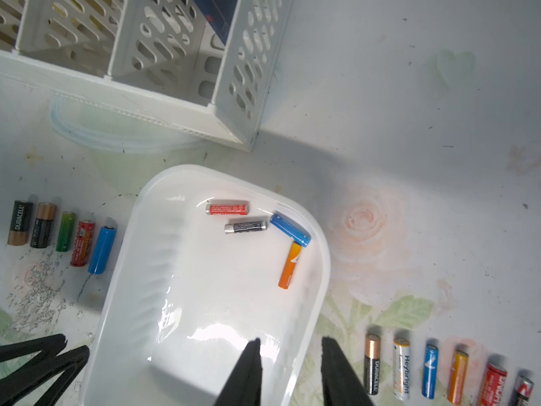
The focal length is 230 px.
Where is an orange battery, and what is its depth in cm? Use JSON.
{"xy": [294, 252], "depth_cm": 22.9}
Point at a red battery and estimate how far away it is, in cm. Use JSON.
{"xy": [86, 226], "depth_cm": 26.2}
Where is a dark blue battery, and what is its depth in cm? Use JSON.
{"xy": [107, 231], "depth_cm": 25.7}
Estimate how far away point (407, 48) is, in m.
0.226
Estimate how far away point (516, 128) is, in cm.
21.4
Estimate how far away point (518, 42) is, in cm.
21.5
